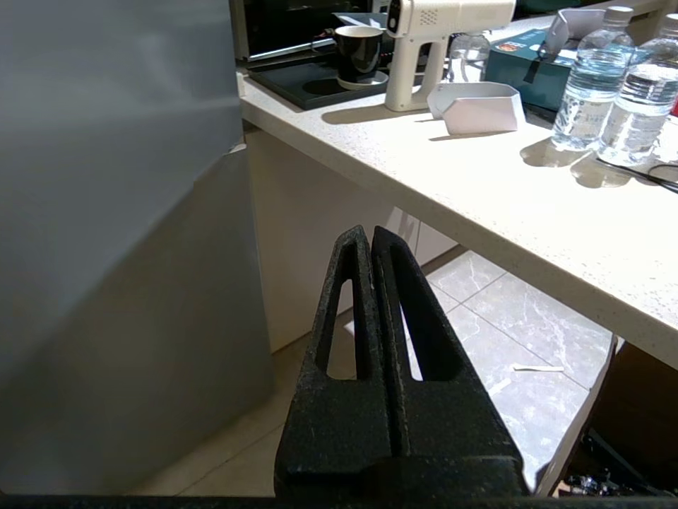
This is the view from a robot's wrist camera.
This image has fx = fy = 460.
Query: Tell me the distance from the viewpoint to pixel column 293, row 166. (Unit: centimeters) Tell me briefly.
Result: The estimated depth of pixel column 293, row 166 from the camera is 106.1cm.
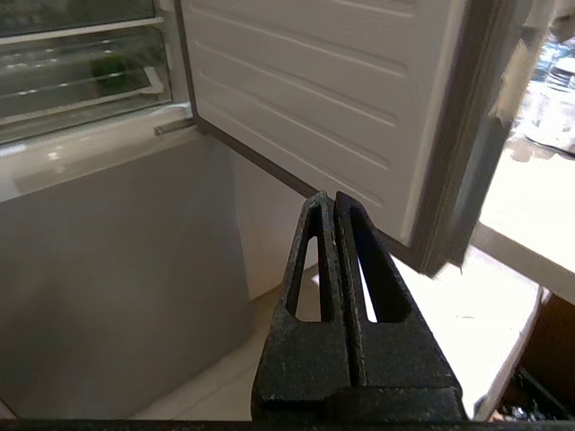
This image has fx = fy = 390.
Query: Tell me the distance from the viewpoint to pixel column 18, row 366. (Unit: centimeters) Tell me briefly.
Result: The estimated depth of pixel column 18, row 366 from the camera is 80.3cm.
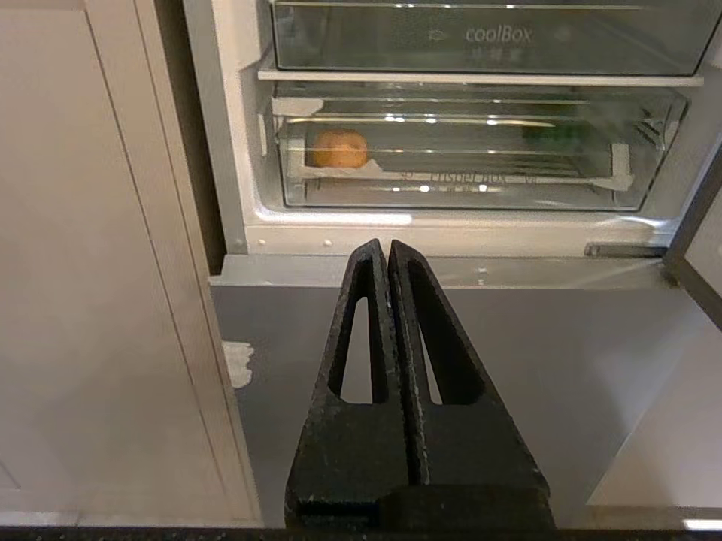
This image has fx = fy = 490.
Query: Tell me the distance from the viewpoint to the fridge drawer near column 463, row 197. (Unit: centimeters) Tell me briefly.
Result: The estimated depth of the fridge drawer near column 463, row 197 from the camera is 61.5cm.
